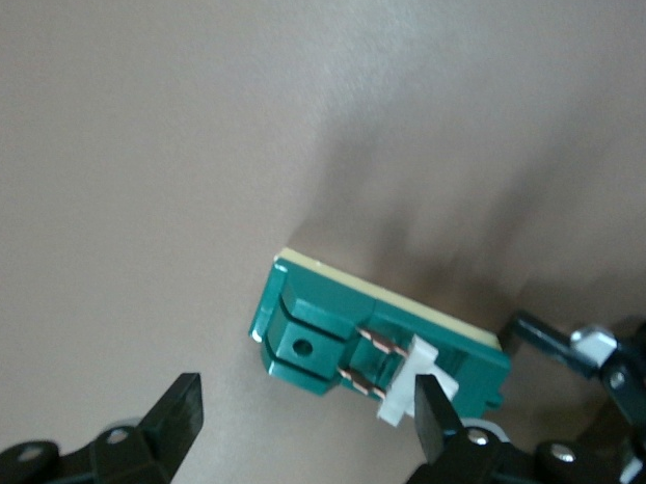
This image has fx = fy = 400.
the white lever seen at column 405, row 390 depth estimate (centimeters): 17.2
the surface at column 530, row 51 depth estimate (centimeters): 16.6
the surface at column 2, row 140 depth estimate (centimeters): 21.9
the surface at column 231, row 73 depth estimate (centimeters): 19.0
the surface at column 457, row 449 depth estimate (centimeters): 10.1
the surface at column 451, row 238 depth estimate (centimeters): 19.1
